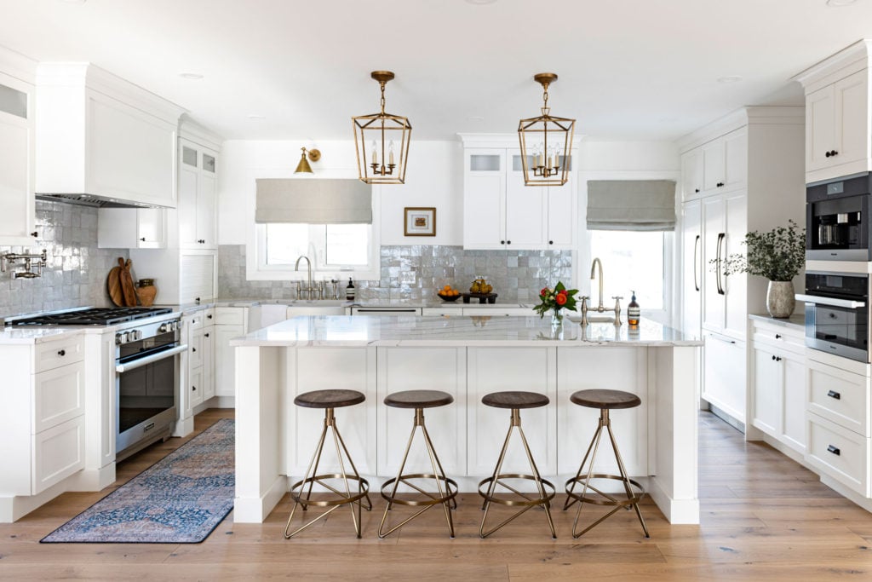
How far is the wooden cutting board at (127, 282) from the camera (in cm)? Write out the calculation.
Edge pixels: (123, 258), (130, 307)
Real size ≈ 39.9 cm
Size in the image = √((130 - 123)² + (307 - 258)²) = 49 px
Focal length ≈ 660 px
Distance = focal length · real size / size in the image = 660 · 39.9 / 49 = 537.4 cm
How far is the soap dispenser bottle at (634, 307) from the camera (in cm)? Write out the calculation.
Edge pixels: (633, 291), (633, 326)
Real size ≈ 20.3 cm
Size in the image = 326 - 291 = 35 px
Distance = focal length · real size / size in the image = 660 · 20.3 / 35 = 382.8 cm
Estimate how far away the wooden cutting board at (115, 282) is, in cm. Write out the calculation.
Edge pixels: (117, 257), (117, 307)
Real size ≈ 39.2 cm
Size in the image = 307 - 257 = 50 px
Distance = focal length · real size / size in the image = 660 · 39.2 / 50 = 517.4 cm
